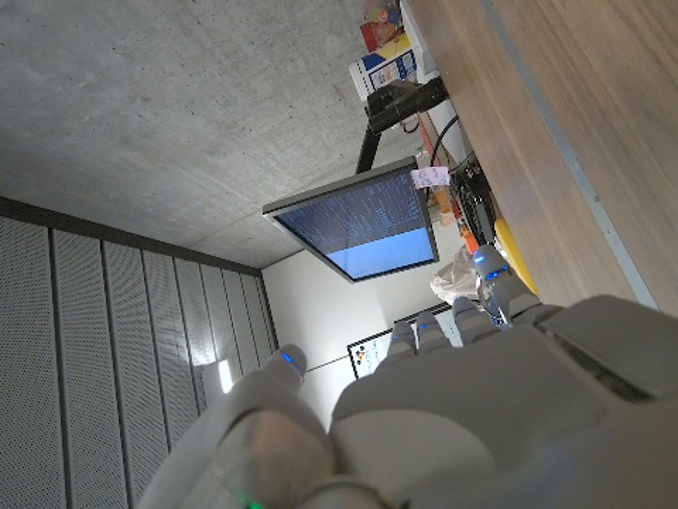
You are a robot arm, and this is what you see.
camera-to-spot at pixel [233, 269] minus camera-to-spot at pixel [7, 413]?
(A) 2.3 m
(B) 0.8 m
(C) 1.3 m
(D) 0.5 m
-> C
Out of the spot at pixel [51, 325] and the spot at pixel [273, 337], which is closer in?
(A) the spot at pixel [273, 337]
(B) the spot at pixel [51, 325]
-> B
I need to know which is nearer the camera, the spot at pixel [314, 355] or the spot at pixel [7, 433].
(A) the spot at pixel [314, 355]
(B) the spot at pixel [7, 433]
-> B
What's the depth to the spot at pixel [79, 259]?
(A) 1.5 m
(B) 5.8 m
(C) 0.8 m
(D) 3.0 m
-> A
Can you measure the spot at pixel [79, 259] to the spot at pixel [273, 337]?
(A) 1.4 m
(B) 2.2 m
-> A
